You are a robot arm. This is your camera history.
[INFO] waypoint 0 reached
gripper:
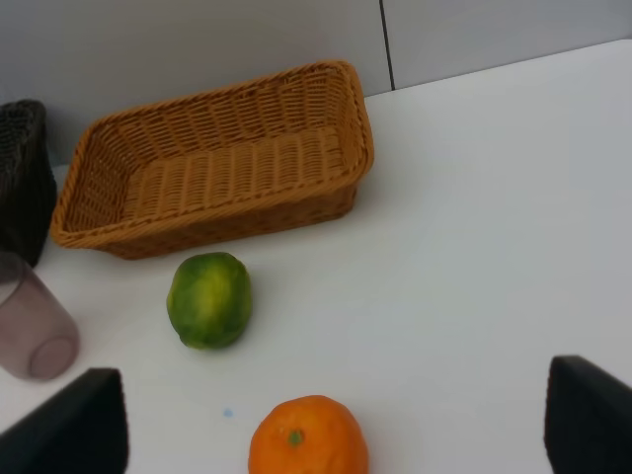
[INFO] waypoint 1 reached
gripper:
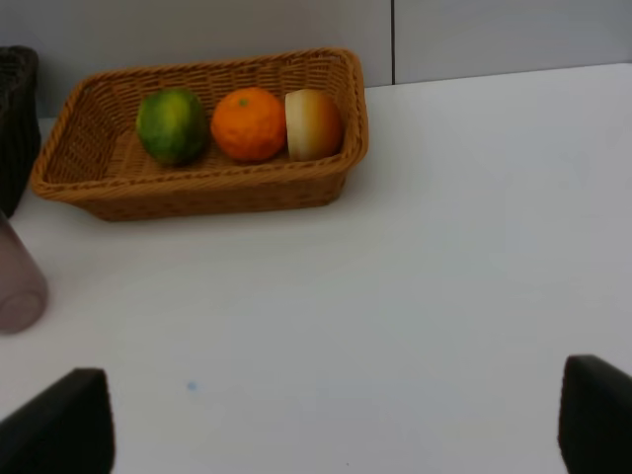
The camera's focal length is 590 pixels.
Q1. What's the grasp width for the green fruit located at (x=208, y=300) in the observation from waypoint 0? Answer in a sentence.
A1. The true width of the green fruit located at (x=208, y=300) in the observation from waypoint 0 is 59 mm.

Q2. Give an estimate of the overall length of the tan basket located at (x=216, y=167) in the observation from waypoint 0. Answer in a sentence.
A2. The estimated length of the tan basket located at (x=216, y=167) in the observation from waypoint 0 is 261 mm.

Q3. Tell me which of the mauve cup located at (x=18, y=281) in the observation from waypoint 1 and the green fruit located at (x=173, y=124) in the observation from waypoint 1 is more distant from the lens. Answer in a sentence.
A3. Of the mauve cup located at (x=18, y=281) in the observation from waypoint 1 and the green fruit located at (x=173, y=124) in the observation from waypoint 1, the one farther from the camera is the green fruit.

